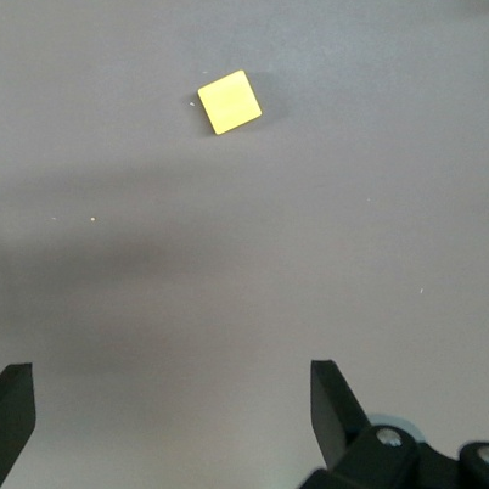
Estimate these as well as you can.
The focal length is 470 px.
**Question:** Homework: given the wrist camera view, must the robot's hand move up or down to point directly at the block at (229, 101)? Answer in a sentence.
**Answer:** The answer is up.

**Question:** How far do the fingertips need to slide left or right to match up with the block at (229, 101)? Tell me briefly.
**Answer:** Close to 1.5 inches right.

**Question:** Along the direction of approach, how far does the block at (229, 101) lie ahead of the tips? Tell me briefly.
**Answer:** 12.4 inches more.

